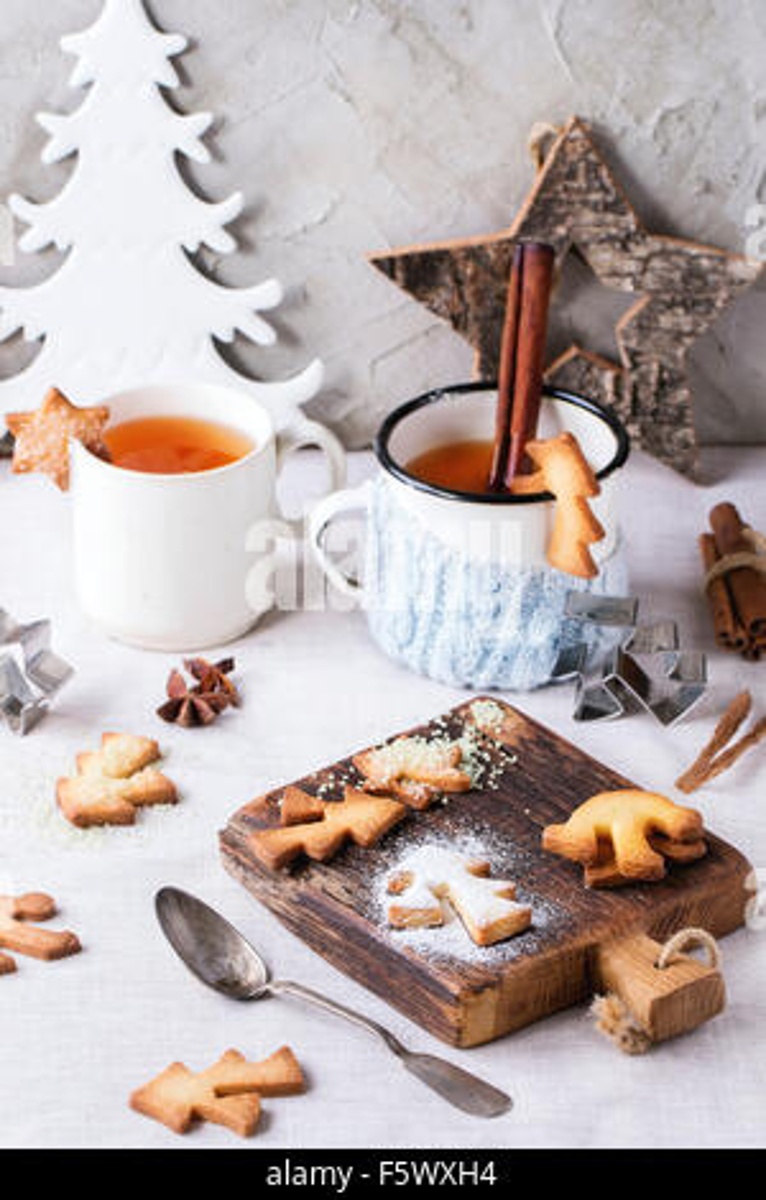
Width of the cinnamon stick near 522,358 please. Answer in cm.
1.3 cm
How wide is the enamel mug near 473,545 where the fingers would close on it?
A) 26.8 cm
B) 15.8 cm
C) 45.4 cm
D) 9.4 cm
D)
what length is the star anise
A) 10.8 cm
B) 5.4 cm
C) 2.7 cm
D) 21.8 cm
C)
Between the star cookie cutter near 631,665 and the cinnamon stick near 522,358, what's the distance?
A) 5.3 cm
B) 19.1 cm
C) 10.1 cm
C)
